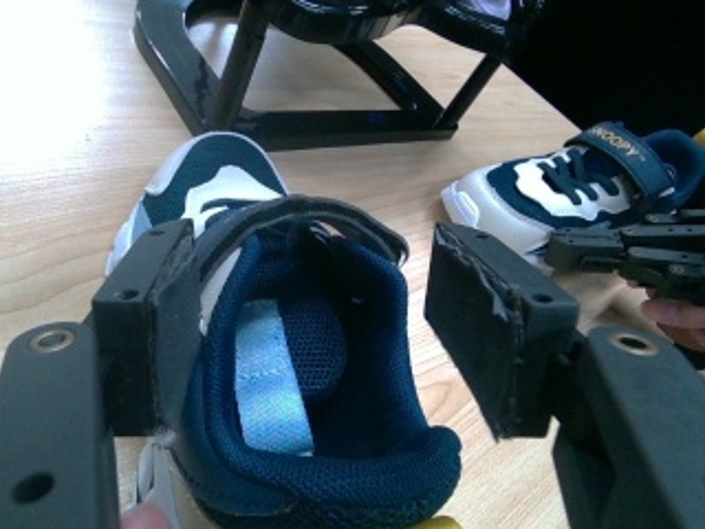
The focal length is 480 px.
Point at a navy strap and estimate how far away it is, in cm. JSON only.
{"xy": [606, 137], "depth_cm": 36.0}
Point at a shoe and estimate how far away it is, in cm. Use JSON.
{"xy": [309, 477], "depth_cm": 9.2}
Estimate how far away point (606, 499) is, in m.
0.062
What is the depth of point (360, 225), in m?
0.154
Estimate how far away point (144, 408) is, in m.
0.080
